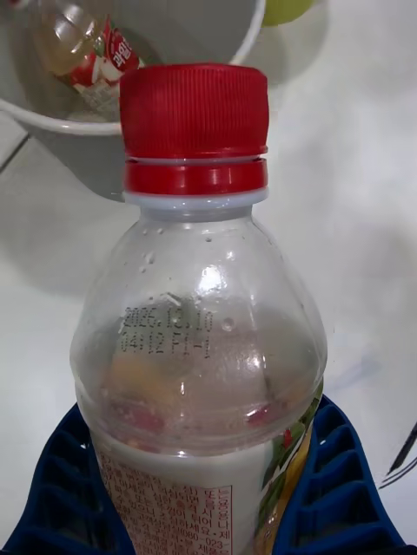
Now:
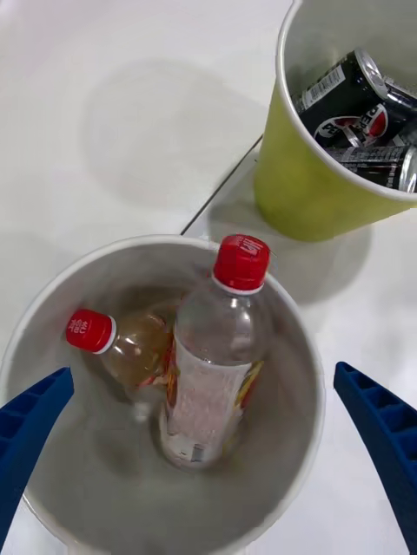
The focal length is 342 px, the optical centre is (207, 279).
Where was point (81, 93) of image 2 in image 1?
out of view
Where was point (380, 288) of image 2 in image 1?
[340, 76]
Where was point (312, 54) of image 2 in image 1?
out of view
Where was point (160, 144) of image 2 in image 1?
out of view
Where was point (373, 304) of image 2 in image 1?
[334, 92]
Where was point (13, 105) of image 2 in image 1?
out of view
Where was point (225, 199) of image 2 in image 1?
out of view
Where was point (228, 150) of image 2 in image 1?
out of view
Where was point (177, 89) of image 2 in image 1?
out of view
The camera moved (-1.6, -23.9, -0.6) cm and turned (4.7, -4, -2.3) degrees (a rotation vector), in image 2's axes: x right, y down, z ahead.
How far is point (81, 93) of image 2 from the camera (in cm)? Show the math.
Same point in image 1: out of view, so can't triangulate
Depth ≈ 46.7 cm
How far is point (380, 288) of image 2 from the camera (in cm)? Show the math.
Same point in image 1: (340, 76)
Lens distortion: small
Without the rotation = (340, 76) rotated by (-4.7, 4, 2.3) degrees = (369, 113)
Parallax in y = 113 − 288 = -175 px
Pixels from centre = 113 − 279 = -166 px
Depth = (focal length × move down − pixels from centre × move ahead) ÷ parallax = (342 × (-23.9) − (-166) × (-0.6)) ÷ (-175) = (-8173.8 − 99.6) ÷ (-175) = -8273.4 ÷ (-175) = 47.3 cm
